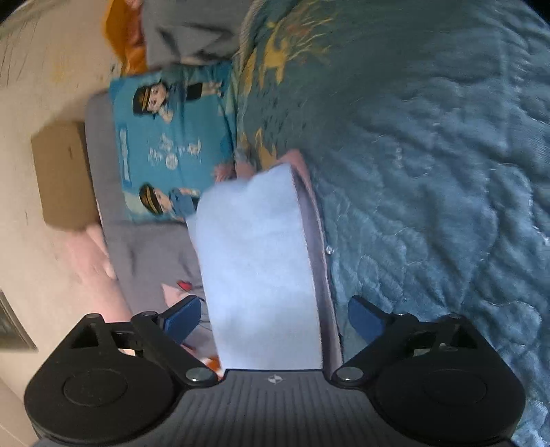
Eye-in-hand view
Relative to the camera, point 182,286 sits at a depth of 80.8 cm.
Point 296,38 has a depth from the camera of 16.8 cm.
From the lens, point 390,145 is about 10.9 cm away.
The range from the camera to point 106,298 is 79.4 cm.
